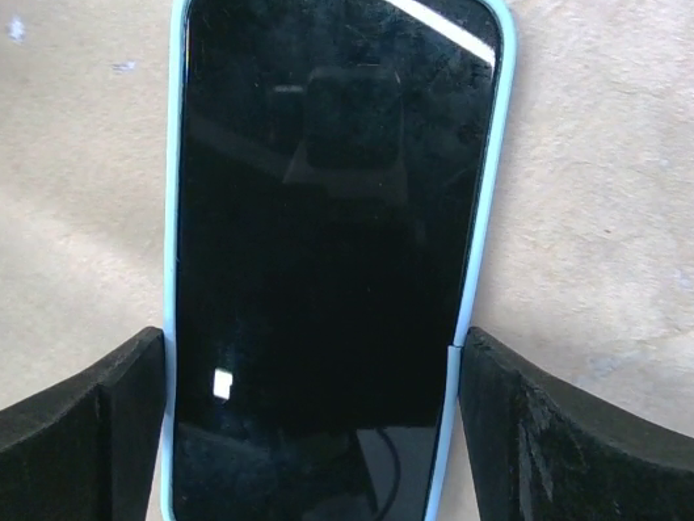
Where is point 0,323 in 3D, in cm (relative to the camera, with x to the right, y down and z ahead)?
(-11.9, 2.2, 18.9)

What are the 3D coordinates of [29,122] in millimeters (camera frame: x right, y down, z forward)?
(-96, -42, 169)

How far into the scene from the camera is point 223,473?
0.153m

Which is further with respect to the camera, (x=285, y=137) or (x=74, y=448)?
(x=285, y=137)

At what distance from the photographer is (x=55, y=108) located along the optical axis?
0.543ft

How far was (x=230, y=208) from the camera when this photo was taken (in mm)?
139

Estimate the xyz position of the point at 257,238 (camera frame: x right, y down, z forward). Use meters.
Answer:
(-0.022, -0.005, 0.140)

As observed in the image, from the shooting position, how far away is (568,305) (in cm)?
14.5

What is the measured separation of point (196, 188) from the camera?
138mm

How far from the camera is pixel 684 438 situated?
0.266ft

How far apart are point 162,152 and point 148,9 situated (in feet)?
0.124

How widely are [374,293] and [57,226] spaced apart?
0.345 feet

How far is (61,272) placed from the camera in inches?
7.02

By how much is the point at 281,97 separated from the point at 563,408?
0.089 meters

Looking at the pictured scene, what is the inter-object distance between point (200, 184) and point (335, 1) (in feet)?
0.170

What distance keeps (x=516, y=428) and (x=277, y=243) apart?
69mm

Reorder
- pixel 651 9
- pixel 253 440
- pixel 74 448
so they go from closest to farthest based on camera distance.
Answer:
pixel 74 448, pixel 651 9, pixel 253 440

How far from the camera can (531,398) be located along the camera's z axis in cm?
9.7

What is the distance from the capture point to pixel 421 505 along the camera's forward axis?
15.4 cm

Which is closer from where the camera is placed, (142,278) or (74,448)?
(74,448)

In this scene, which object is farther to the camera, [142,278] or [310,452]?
[142,278]

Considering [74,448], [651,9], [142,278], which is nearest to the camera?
[74,448]

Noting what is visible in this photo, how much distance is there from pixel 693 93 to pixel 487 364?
75 mm
